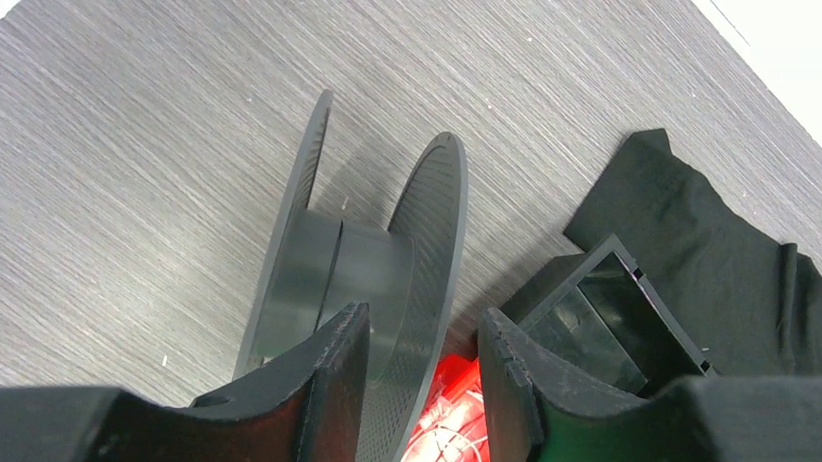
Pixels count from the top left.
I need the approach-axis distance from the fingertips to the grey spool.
Counting only the direction the gripper points, the grey spool is ahead of the jaw tips by 6 cm.

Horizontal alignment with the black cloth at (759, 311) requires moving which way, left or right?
The black cloth lies to the gripper's right.

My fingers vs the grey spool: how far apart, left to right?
The left-right offset of the grey spool with respect to the end effector is 1 cm to the left.

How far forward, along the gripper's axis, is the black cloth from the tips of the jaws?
The axial distance from the jaws to the black cloth is 16 cm.

